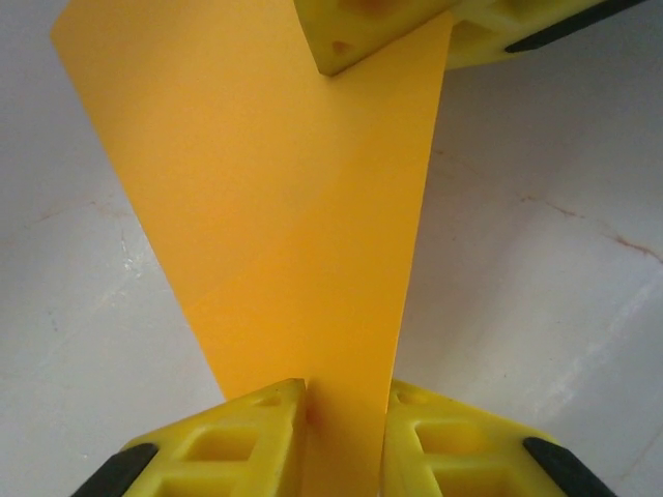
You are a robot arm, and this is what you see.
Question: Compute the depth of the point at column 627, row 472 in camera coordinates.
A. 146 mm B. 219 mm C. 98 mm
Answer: C.

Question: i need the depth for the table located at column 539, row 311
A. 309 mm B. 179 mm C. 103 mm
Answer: C.

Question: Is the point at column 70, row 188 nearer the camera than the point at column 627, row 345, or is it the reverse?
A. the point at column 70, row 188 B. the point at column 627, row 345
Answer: B.

